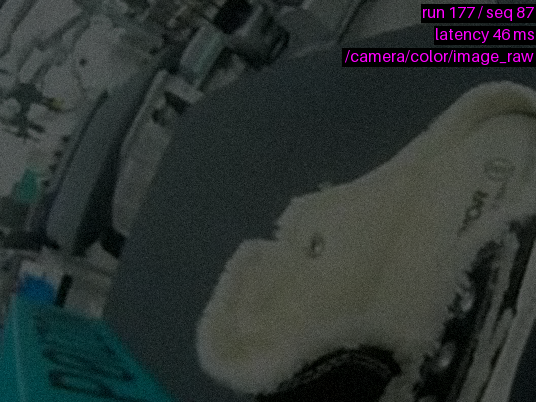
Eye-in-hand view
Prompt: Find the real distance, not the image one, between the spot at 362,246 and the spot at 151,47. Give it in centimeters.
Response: 403.3

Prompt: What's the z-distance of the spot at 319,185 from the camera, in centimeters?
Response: 33.9

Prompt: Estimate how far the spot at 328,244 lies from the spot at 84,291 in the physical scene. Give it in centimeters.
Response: 128.0

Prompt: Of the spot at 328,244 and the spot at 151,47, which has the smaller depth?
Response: spot at 328,244

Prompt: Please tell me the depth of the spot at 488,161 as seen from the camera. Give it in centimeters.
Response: 19.1

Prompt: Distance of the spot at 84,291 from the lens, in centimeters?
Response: 126.3

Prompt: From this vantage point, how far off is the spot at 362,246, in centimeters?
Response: 17.0

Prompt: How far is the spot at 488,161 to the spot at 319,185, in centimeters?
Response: 16.2

